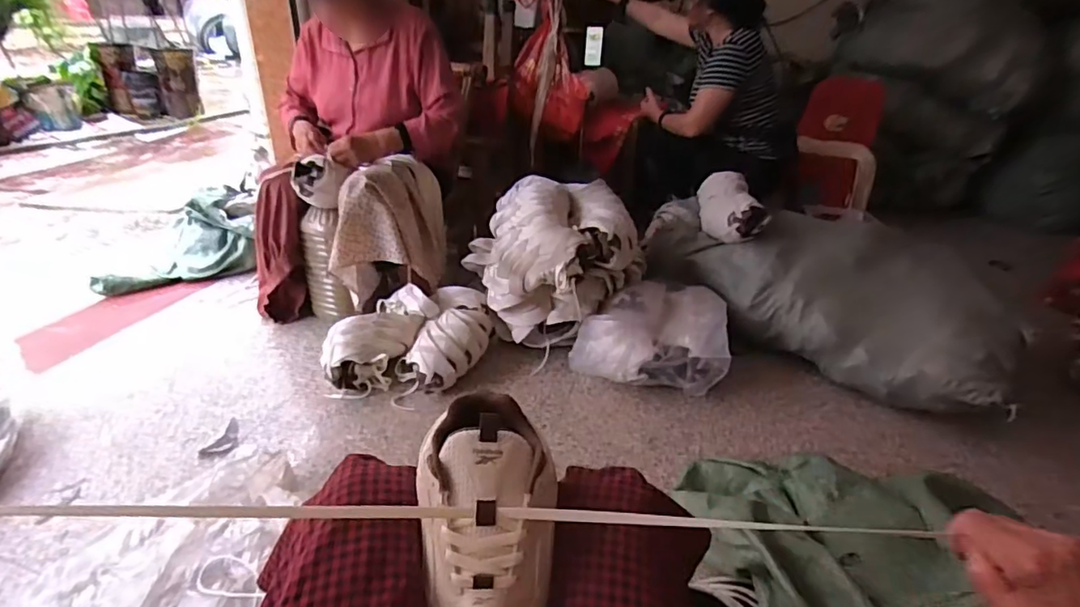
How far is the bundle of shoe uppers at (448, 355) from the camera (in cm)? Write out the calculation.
Opposite edges: (474, 289), (410, 409)
Physical span ≈ 34.1 cm
Apparent span = √((474 − 410)² + (409 − 289)²) = 136 px
Focal length ≈ 540 px
Distance from the camera = focal length × physical span / apparent span = 540 × 34.1 / 136 = 135.4 cm
